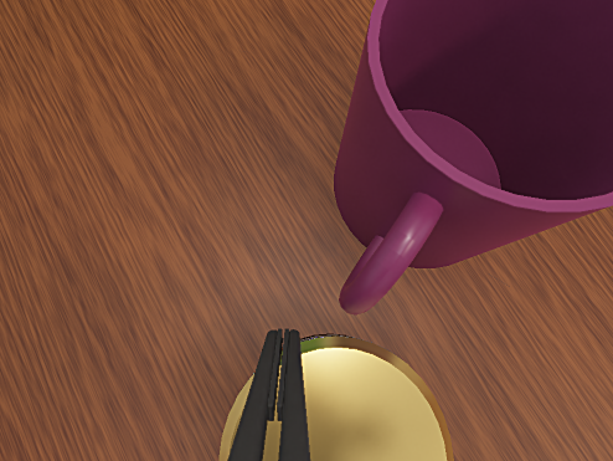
Input: What's the depth to the mug located at (488, 116)? Round it.
Output: Its depth is about 0.18 m.
Input: What's the depth to the can located at (357, 410)? Round it.
Output: Its depth is about 0.13 m.
Input: What's the depth to the point at (44, 270)? Round it.
Output: Its depth is about 0.17 m.
Input: What's the depth to the point at (460, 95)? Round it.
Output: Its depth is about 0.18 m.
Input: What's the depth to the point at (53, 175)? Round it.
Output: Its depth is about 0.19 m.
Input: What's the depth to the point at (192, 132)? Round it.
Output: Its depth is about 0.19 m.
Input: How far is the point at (211, 76) from me, looking through this camera? Round it.
Output: It's roughly 0.20 m from the lens.
Input: For this photo, is the point at (429, 397) or the point at (261, 223) closer to the camera?
Output: The nearer one is the point at (429, 397).
